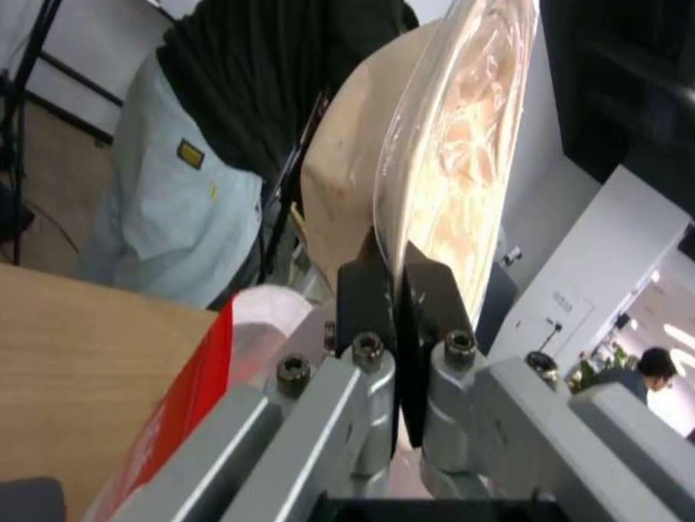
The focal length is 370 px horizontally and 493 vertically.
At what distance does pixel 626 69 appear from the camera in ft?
13.495

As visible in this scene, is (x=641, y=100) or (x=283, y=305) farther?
(x=641, y=100)

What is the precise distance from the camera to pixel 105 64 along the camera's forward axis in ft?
6.971

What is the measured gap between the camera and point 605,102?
4.768 metres

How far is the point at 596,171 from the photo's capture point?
16.055ft

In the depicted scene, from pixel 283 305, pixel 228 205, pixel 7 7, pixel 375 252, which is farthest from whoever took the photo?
pixel 7 7

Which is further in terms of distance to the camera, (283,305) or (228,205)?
(228,205)

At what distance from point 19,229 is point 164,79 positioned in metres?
1.206

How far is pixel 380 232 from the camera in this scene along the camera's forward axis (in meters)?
0.134

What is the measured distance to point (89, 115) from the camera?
222.0cm

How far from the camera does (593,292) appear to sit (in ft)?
14.405

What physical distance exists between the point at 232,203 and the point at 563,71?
15.484 feet

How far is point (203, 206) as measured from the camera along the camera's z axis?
809mm

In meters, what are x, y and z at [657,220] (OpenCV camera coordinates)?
(3.678, -0.364, 4.296)

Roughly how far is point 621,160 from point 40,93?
5935 mm

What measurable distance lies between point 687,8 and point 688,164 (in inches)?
57.33

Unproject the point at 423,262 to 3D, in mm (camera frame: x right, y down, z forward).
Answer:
(26, 0, 128)

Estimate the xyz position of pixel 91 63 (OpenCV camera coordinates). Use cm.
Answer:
(-145.3, -83.8, 209.1)

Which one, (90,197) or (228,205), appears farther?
(90,197)

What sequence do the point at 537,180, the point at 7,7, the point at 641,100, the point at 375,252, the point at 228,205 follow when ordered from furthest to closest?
the point at 537,180 → the point at 641,100 → the point at 7,7 → the point at 228,205 → the point at 375,252

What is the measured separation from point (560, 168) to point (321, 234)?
582.4cm

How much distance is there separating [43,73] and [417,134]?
263.3 centimetres

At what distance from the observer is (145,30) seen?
214.4 cm
